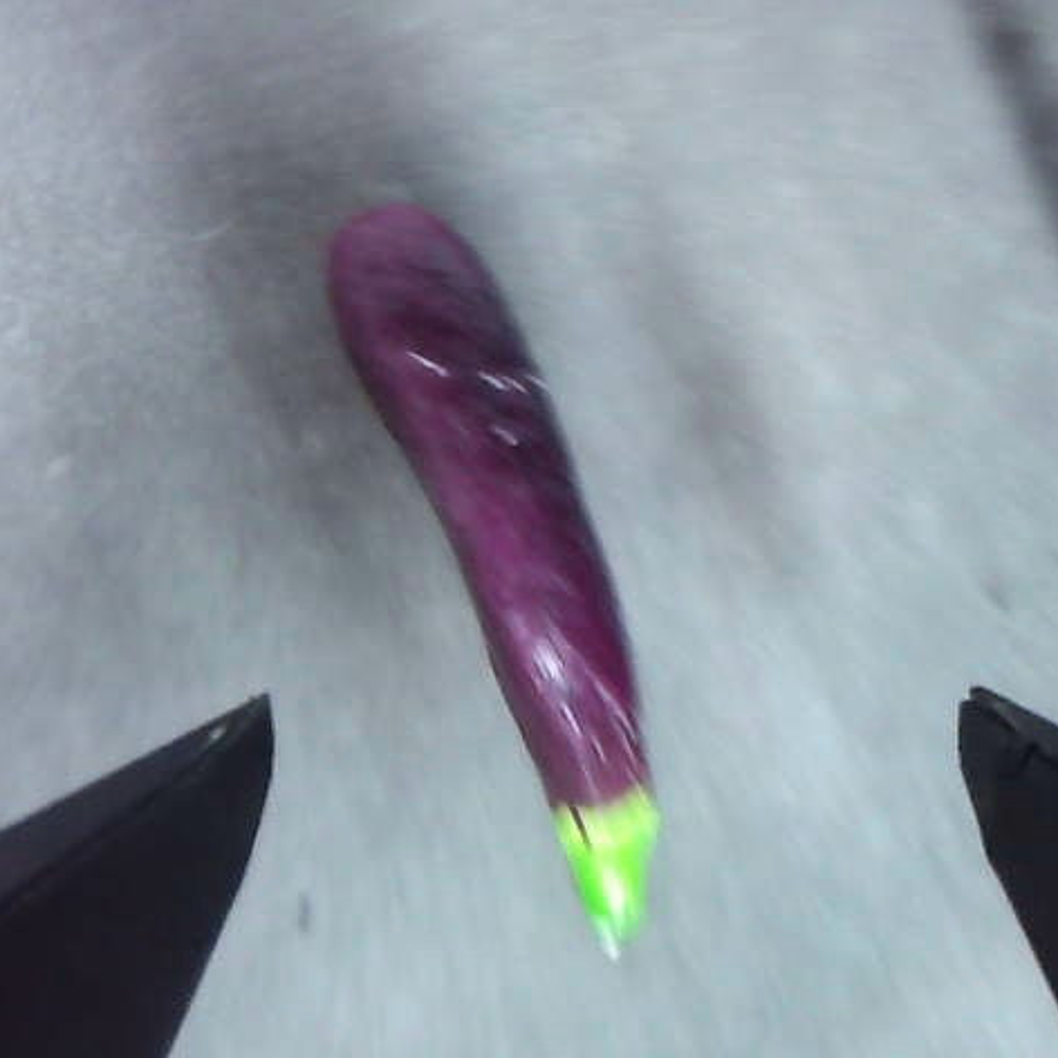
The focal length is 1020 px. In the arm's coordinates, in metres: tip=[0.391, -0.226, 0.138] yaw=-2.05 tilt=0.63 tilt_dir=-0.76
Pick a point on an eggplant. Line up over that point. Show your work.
Eggplant: at (447, 368)
Going straight down, the gripper lands at: (532, 747)
Error right in the image ≈ -0.022 m
Error up in the image ≈ 0.081 m
Image right, in the arm's axes = (cos(yaw), sin(yaw)) = (cos(-2.05), sin(-2.05)) = (-0.461, -0.887)
Image up, in the arm's axes = (-sin(yaw), cos(yaw)) = (0.887, -0.461)
Move = error right × image right + error up × image up = -0.022 × (-0.461, -0.887) + 0.081 × (0.887, -0.461) = (0.082, -0.018) m
Goal = tip + move = (0.391, -0.226) + (0.082, -0.018) = (0.473, -0.244) m
Distance to move = √(0.082² + (-0.018)²) = 0.084 m
Lined up to begin with (within 0.02 m)? 0.084 ≥ 0.02, so no
